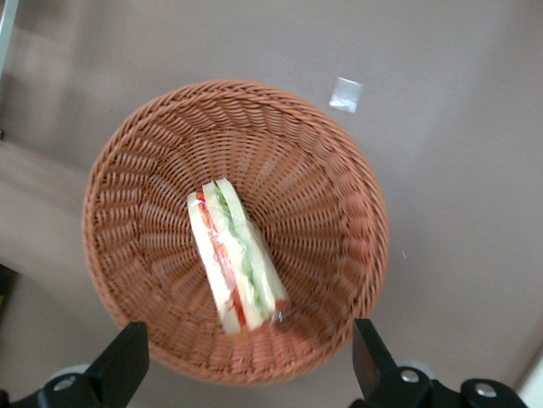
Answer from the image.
[request] what sideways move puts the gripper in line with the sandwich?
A) 0.021 m right B) 0.021 m left
[reply] B
[request] Robot: what's my move to the round reddish-brown wicker basket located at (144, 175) in my own frame, on all axes?
A) 0.124 m left, 0.040 m up, 0.217 m forward B) 0.124 m right, 0.040 m up, 0.217 m forward C) 0.124 m right, 0.040 m down, 0.217 m forward D) 0.124 m left, 0.040 m down, 0.217 m forward
[reply] A
[request] how much further does the gripper need to advance to be level with the sandwich
A) 0.133 m B) 0.059 m C) 0.089 m D) 0.200 m
[reply] A
